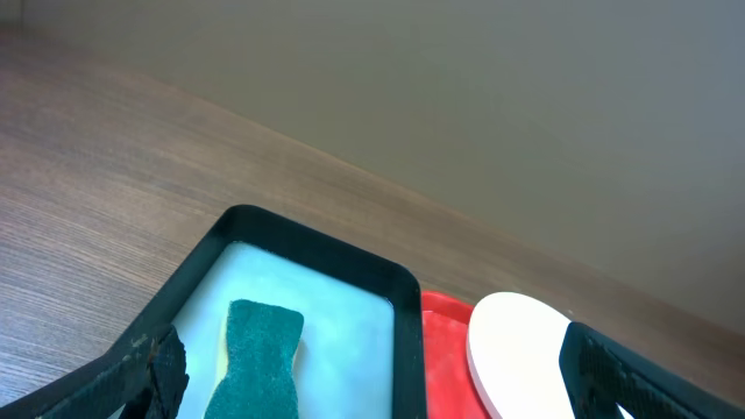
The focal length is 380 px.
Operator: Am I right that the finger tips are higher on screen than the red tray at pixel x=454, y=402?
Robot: Yes.
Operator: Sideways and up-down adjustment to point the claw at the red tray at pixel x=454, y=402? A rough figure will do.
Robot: Right by 0.07m, then down by 0.21m.
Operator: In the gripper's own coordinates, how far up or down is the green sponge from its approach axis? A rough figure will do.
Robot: Down by 0.12m.
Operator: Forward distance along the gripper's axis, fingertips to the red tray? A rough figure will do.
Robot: Roughly 0.14m.
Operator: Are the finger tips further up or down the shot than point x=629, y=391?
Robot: Up.
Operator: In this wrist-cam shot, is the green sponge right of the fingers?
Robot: No.
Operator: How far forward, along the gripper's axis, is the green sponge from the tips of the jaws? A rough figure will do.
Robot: Roughly 0.08m.
